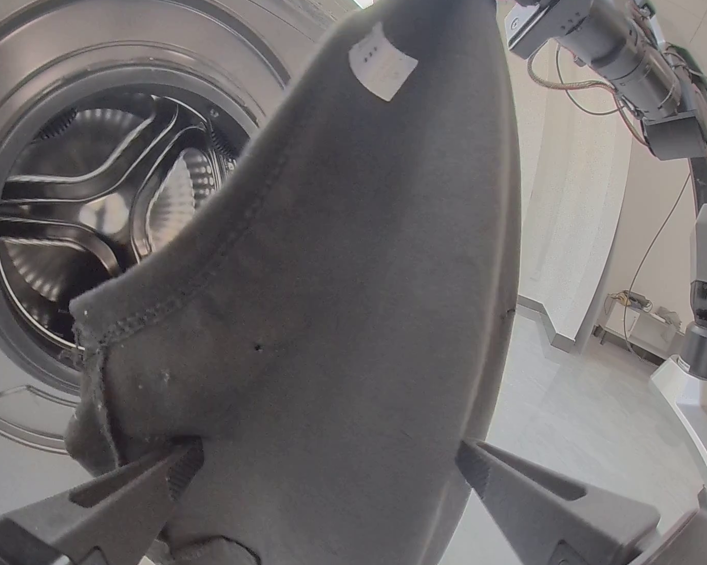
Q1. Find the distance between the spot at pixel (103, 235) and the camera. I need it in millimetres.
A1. 320 millimetres or so.

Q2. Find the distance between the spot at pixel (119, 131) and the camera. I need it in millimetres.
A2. 311 millimetres or so.

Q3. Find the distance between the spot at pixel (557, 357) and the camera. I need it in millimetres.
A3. 1384 millimetres or so.

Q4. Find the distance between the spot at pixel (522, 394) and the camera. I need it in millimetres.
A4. 911 millimetres or so.

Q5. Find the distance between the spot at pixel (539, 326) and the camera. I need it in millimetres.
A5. 1912 millimetres or so.

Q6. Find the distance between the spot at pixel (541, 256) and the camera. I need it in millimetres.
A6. 2251 millimetres or so.

